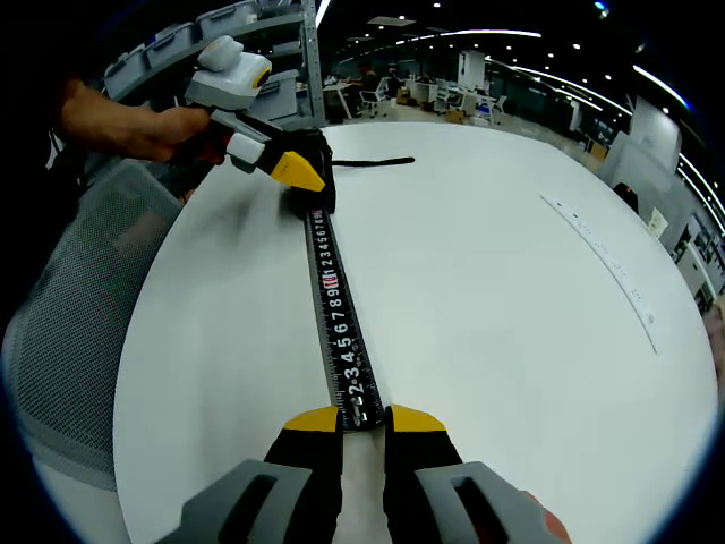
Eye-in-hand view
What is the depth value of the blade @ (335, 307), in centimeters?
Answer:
15
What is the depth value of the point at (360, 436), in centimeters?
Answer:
12
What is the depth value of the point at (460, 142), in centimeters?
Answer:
44
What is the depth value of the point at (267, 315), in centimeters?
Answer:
17
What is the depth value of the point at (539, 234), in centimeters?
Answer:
23
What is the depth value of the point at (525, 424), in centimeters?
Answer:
11
